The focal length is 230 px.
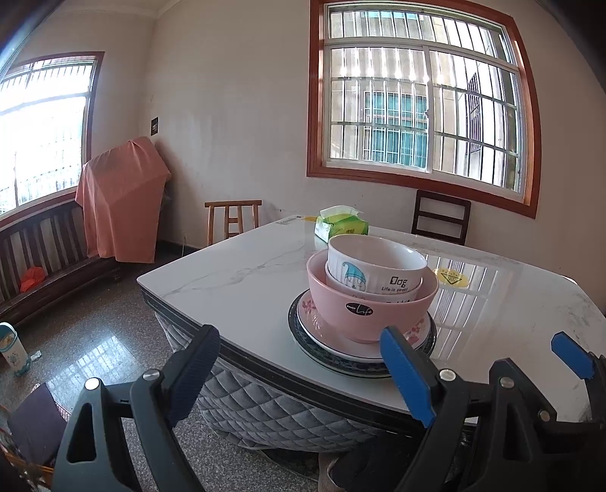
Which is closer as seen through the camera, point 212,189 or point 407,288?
point 407,288

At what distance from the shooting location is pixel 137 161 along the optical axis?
164.8 centimetres

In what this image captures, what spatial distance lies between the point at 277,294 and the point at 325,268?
0.158 metres

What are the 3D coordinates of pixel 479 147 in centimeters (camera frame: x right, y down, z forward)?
(118.0, -75.1, 103.6)

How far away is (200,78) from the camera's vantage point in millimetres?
1466

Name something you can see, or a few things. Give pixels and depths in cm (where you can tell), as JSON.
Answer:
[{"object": "white marble table", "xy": [242, 280], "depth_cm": 43.6}, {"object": "white floral plate", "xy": [314, 326], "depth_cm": 26.0}, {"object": "orange cloth", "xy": [121, 201], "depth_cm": 150.8}, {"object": "bench", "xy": [46, 257]}, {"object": "dark-rimmed plate", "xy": [326, 360], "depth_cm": 22.3}, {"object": "pink bowl", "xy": [364, 307], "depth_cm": 19.1}]

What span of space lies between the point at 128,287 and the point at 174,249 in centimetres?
75.5

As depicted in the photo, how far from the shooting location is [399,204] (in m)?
1.243

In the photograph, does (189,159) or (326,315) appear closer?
(326,315)

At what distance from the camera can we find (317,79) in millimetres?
1158

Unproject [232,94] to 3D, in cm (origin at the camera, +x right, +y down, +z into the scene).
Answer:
(-51.9, -131.3, 142.3)

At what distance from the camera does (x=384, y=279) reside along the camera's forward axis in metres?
0.204

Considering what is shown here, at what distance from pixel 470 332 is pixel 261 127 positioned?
1660 millimetres

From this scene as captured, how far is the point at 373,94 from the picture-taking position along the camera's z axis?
3.963 ft

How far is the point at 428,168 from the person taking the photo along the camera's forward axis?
1182 mm

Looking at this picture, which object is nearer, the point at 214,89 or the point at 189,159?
the point at 214,89

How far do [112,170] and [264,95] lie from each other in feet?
4.919

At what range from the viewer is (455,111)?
40.04 inches
